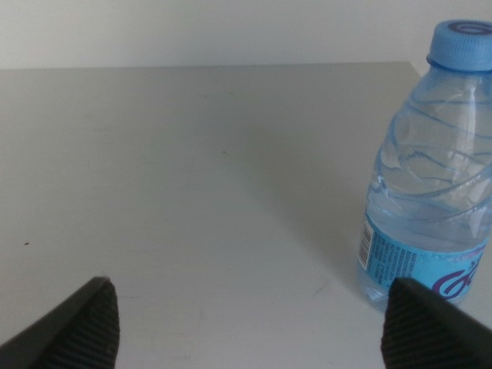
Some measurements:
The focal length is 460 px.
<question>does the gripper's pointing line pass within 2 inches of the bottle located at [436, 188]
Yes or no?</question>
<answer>no</answer>
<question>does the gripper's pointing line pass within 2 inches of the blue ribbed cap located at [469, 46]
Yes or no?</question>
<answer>no</answer>
